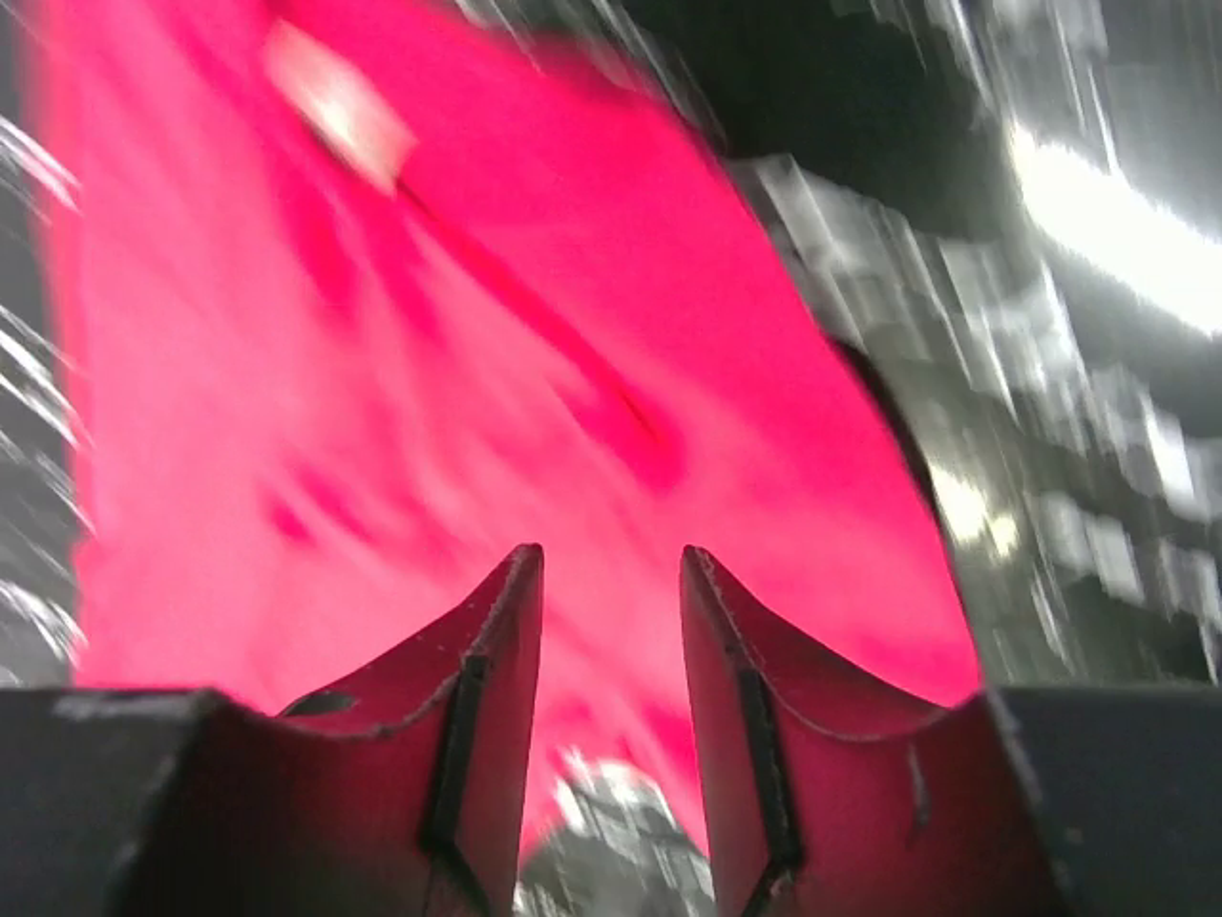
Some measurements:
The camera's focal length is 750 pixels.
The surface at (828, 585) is 0.0 cm above the table.
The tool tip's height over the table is 9.8 cm.
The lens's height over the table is 20.3 cm.
